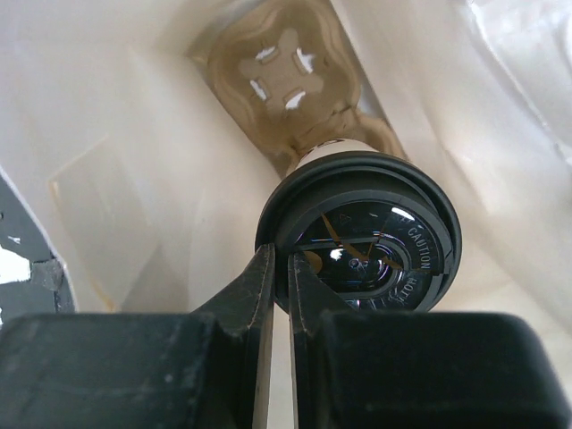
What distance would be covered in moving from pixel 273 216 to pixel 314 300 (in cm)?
6.4

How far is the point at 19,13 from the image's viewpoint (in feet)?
0.828

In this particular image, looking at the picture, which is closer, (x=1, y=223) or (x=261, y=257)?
(x=261, y=257)

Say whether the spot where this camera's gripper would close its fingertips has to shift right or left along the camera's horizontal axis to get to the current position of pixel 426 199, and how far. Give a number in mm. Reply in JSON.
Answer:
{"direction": "right", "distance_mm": 58}

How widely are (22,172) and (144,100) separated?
11.7 cm

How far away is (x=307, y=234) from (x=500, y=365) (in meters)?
0.108

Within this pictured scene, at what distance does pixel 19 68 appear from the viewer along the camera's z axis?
0.866 ft

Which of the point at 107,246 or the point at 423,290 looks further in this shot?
the point at 107,246

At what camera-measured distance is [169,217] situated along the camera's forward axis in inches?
12.98

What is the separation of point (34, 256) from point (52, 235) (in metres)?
0.027

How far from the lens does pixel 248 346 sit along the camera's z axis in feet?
0.215

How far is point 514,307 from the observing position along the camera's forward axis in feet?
1.071

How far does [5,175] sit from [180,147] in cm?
14.2

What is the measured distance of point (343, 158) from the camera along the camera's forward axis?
13.9 cm

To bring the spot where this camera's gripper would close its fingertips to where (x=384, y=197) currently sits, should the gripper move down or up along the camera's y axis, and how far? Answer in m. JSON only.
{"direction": "up", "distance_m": 0.024}

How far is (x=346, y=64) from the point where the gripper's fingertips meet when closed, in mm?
169

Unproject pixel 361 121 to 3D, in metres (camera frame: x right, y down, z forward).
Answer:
(0.058, -0.072, 0.272)

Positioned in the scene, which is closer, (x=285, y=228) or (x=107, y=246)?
(x=285, y=228)

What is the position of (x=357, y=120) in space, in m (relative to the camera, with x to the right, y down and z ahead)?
(0.055, -0.073, 0.272)

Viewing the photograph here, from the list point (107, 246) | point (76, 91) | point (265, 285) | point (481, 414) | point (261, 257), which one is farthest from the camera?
point (107, 246)

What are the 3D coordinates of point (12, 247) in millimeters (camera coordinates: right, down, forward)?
(-243, 29, 305)

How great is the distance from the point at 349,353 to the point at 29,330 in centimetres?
3.1

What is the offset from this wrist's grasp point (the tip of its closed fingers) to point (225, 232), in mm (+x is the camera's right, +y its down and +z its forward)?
(-58, 0, 197)

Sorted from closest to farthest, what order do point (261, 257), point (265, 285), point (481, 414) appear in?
point (481, 414)
point (265, 285)
point (261, 257)

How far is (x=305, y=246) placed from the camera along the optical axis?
13.9 cm

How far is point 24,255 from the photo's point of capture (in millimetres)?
310

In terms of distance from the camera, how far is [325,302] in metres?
0.086
